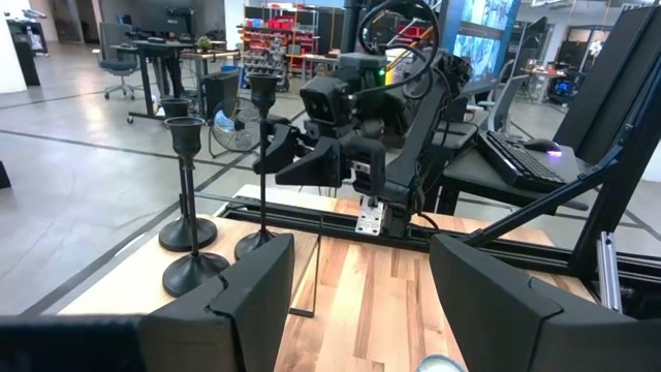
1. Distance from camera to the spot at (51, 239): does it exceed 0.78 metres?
yes
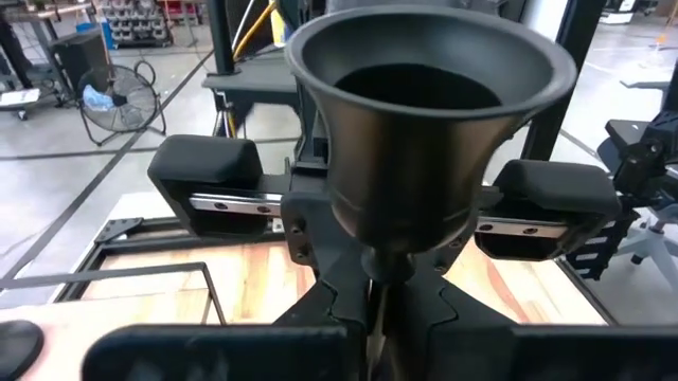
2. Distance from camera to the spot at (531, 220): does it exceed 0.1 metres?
yes
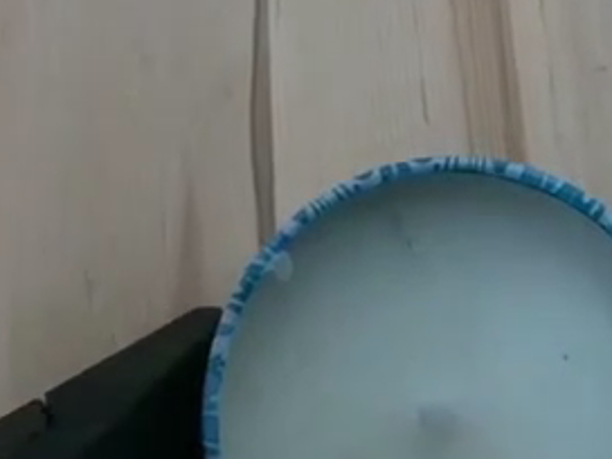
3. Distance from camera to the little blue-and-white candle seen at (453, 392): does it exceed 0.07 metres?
yes
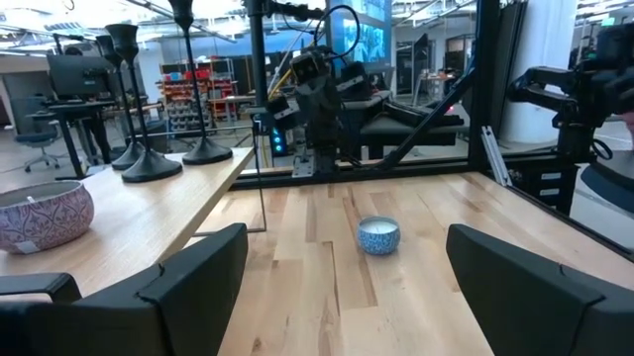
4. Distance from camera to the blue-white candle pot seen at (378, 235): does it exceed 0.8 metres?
no
